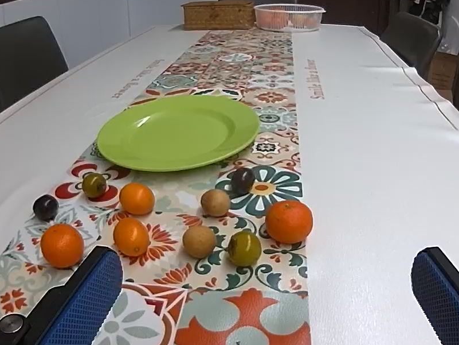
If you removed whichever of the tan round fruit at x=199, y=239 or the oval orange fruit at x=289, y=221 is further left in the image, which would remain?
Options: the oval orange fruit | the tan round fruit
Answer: the oval orange fruit
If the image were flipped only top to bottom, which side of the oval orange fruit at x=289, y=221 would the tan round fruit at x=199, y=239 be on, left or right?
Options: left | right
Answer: left
